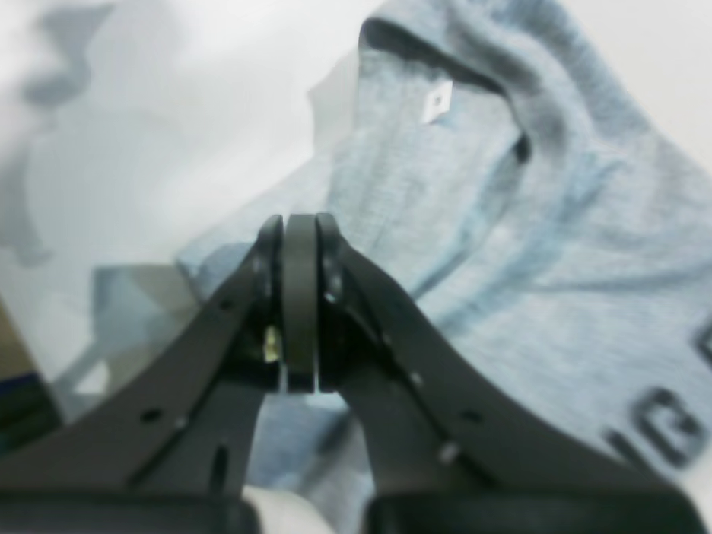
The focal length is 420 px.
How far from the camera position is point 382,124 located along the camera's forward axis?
0.659ft

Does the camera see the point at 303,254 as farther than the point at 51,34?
No

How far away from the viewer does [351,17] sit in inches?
8.08

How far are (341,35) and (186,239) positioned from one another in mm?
124

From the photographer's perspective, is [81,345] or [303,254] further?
[81,345]

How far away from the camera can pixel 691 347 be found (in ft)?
0.672

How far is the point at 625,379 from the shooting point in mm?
196

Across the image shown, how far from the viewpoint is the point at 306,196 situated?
0.191 m

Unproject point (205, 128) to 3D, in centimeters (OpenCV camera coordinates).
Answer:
(-7.2, -6.6, 19.5)

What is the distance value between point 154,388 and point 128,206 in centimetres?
15.6

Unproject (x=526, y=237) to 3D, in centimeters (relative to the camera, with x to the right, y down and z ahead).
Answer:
(7.8, -1.4, 19.7)

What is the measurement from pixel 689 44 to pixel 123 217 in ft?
0.977

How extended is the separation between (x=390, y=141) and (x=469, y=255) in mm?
65

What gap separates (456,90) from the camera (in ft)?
0.675

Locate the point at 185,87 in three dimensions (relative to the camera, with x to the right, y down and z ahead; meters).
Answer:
(-0.081, -0.085, 0.194)

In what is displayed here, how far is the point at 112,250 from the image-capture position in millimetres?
186

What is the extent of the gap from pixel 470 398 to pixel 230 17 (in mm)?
209

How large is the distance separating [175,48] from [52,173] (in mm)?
82

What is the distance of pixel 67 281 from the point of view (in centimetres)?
18.1

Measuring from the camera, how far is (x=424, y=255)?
18.8 cm
